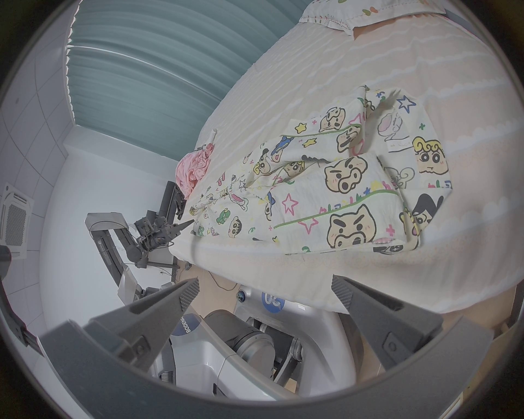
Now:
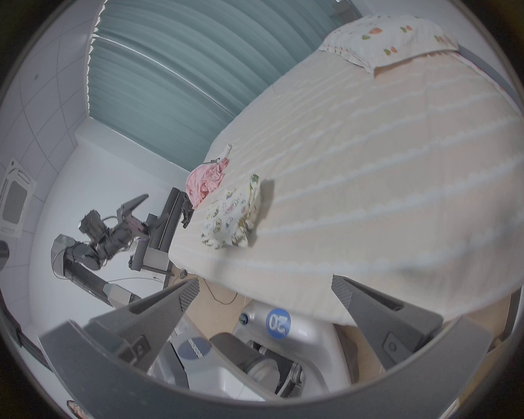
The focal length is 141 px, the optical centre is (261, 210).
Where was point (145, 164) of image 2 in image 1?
[137, 161]
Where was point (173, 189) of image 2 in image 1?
[169, 183]
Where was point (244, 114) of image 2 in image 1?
[229, 97]
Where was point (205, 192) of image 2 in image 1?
[194, 181]
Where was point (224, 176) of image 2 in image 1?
[210, 162]
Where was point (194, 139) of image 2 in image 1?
[183, 130]
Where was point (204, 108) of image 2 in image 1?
[188, 96]
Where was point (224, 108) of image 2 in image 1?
[210, 94]
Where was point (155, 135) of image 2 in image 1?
[143, 131]
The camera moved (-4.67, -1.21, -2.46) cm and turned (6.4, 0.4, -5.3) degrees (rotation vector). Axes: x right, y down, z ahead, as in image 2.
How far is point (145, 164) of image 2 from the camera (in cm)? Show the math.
Match in image 1: (137, 161)
Lens distortion: too large to triangulate
Depth by eye ≈ 205.9 cm
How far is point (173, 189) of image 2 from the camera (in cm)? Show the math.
Match in image 1: (169, 183)
Lens distortion: too large to triangulate
Depth by eye ≈ 242.4 cm
